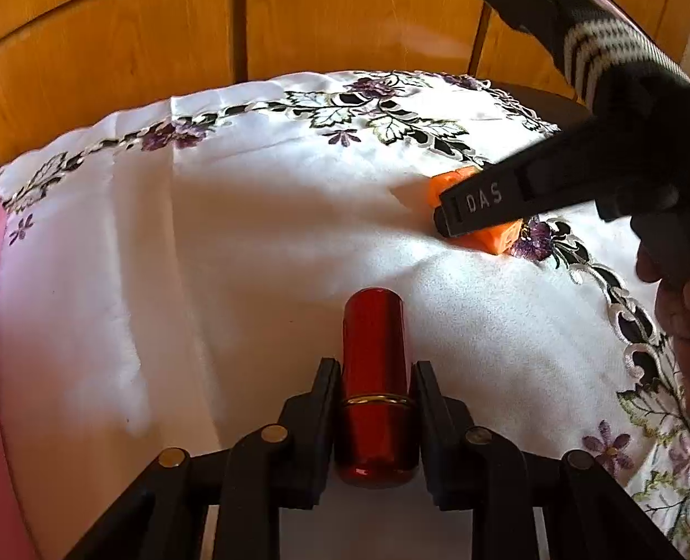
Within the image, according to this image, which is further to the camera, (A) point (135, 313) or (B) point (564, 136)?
(A) point (135, 313)

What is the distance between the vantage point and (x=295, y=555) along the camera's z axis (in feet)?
0.263

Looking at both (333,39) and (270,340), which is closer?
(270,340)

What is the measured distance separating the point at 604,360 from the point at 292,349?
0.492 ft

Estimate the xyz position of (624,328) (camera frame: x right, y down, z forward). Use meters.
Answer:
(0.157, 0.028, 0.143)

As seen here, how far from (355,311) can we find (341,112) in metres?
0.225

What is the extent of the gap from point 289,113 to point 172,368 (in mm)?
236

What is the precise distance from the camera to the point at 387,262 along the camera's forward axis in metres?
0.167

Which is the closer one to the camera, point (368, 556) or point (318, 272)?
point (368, 556)

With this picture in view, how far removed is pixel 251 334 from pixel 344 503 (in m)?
0.074

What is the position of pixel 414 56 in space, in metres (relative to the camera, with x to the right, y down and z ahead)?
(0.099, -0.342, 0.432)

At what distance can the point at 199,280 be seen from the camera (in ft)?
0.491

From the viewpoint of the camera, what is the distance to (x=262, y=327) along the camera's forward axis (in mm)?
137

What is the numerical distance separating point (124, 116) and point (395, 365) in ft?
1.219

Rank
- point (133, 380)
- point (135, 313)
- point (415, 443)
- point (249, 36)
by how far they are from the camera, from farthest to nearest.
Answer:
1. point (249, 36)
2. point (135, 313)
3. point (133, 380)
4. point (415, 443)

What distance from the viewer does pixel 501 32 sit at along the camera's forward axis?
42.8cm

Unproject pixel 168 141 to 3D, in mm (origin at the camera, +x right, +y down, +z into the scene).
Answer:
(-145, -111, 234)

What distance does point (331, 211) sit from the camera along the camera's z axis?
19.0 cm

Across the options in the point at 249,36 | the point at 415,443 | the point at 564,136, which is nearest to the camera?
the point at 564,136

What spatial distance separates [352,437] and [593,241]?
0.214 metres

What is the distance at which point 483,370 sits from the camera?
12.9 cm

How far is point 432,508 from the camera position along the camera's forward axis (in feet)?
0.303

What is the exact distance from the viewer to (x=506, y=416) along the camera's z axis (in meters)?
0.115
